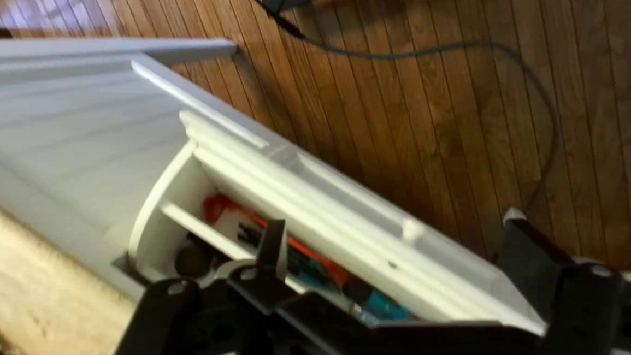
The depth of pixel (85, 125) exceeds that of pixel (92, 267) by 21.5 cm.
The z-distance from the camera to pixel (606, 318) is 8.8 cm.
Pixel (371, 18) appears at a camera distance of 100.2 cm.
